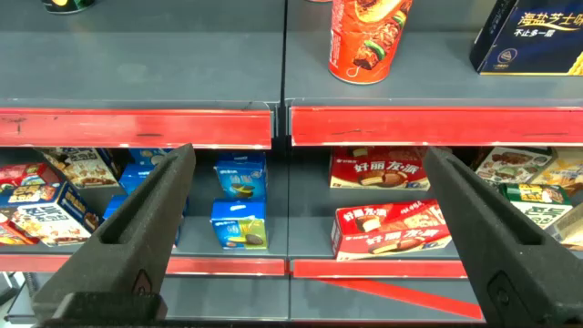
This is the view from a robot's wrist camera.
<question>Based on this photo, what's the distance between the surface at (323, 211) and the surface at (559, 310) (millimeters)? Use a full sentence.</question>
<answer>From the surface at (323, 211) to the surface at (559, 310) it is 566 mm.</answer>
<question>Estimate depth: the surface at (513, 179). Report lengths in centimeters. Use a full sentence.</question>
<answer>Along the camera's viewing axis, the surface at (513, 179) is 60.3 cm out.</answer>
